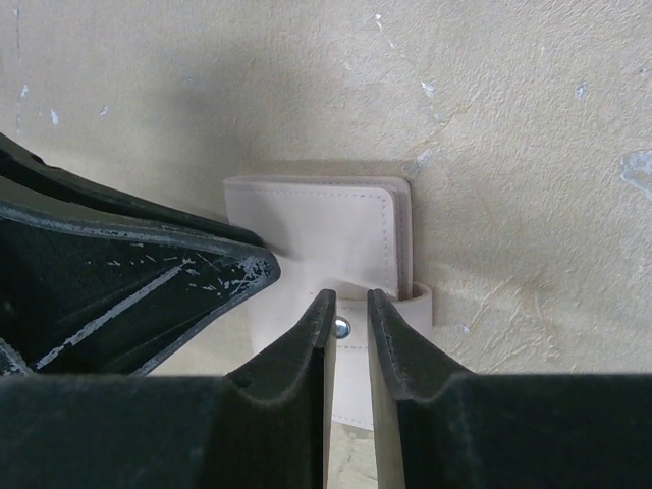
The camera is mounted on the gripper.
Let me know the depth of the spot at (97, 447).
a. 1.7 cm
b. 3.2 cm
b
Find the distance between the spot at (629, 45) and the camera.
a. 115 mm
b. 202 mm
a
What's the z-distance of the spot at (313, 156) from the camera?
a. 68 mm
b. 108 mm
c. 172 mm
c
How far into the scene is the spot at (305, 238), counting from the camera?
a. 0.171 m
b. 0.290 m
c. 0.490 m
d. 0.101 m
a
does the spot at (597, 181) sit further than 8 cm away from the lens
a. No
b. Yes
b
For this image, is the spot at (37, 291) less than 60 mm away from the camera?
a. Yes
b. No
b
